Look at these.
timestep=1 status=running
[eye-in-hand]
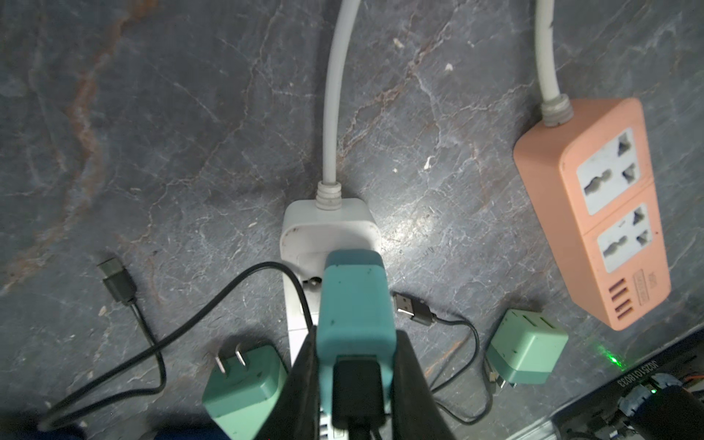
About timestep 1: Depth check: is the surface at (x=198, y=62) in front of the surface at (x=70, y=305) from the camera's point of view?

Yep

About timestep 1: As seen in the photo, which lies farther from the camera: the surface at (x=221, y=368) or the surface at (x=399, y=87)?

The surface at (x=221, y=368), it's more distant.

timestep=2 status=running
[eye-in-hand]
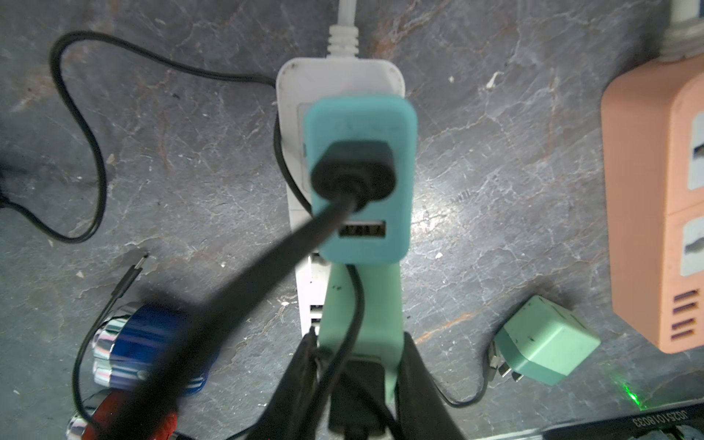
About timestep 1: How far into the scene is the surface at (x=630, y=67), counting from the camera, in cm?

Roughly 14.6 cm.

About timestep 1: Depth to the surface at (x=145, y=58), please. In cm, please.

About 10.5 cm from the camera.

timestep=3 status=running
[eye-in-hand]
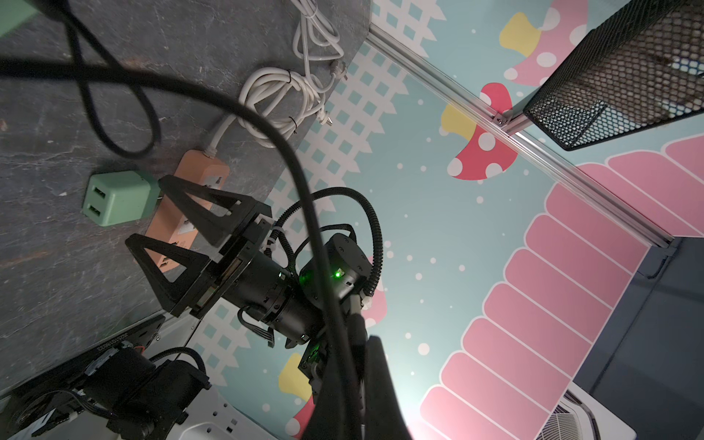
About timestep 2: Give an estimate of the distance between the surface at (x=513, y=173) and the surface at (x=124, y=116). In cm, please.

Looks like 20.5 cm.

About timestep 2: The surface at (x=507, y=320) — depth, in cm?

About 18.1 cm from the camera.

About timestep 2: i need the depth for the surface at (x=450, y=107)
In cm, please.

It's about 12.2 cm away.

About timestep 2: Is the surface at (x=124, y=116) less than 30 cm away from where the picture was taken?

Yep

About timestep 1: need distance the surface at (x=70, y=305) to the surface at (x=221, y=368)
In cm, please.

About 8.6 cm apart.

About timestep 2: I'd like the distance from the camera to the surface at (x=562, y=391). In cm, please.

It's 21.5 cm away.

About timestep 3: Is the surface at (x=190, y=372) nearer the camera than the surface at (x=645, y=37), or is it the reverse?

The surface at (x=645, y=37) is the nearer one.

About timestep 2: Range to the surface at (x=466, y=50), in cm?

It's 11.2 cm away.

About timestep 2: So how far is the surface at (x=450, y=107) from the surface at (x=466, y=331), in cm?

It comes to 15.1 cm.

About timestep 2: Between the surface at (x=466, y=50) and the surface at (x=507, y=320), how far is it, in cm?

About 17.0 cm.

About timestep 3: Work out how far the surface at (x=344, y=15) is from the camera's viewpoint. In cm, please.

It's 45.3 cm away.

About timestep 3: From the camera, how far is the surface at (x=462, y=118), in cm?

Looks like 68.2 cm.

